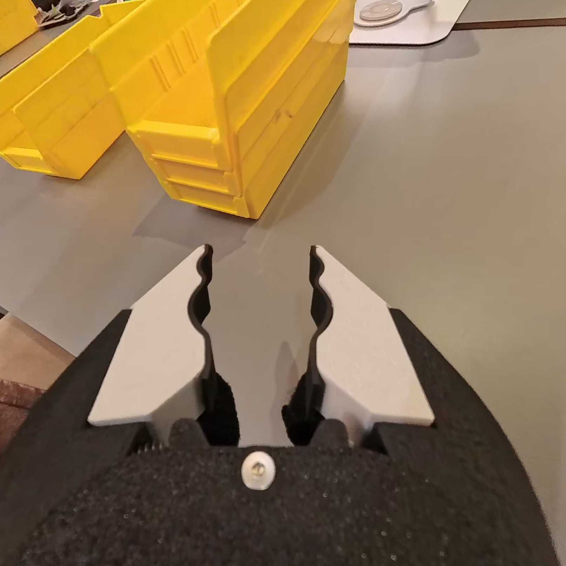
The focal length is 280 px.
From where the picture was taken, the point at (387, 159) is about thirty centimetres away.
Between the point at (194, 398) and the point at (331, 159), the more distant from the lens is the point at (331, 159).
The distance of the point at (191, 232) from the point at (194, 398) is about twenty-five centimetres.
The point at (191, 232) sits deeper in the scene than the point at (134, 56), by nine centimetres.
